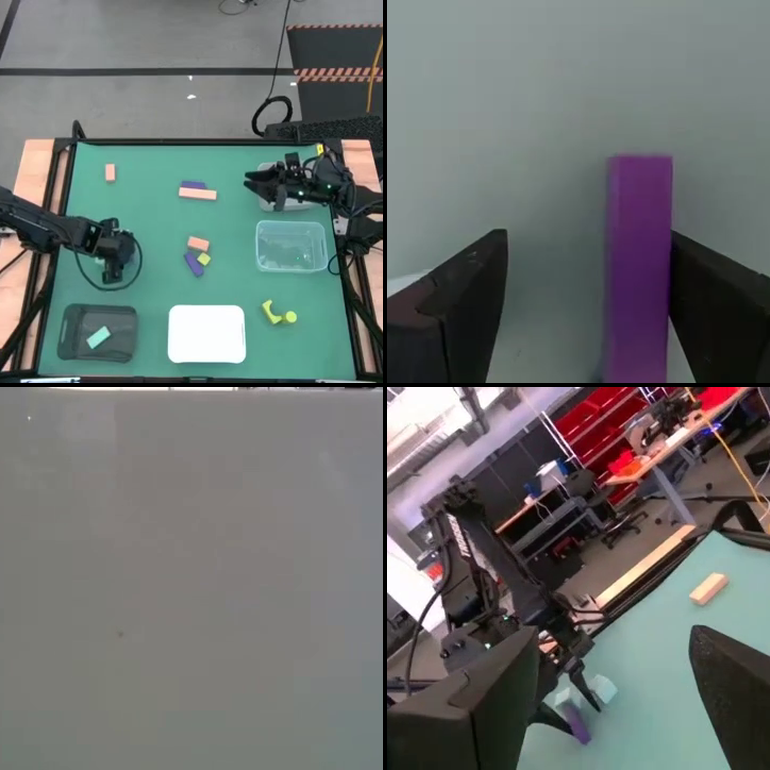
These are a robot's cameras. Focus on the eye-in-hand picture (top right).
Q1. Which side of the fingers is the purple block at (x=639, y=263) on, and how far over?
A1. Right by 0.013 meters

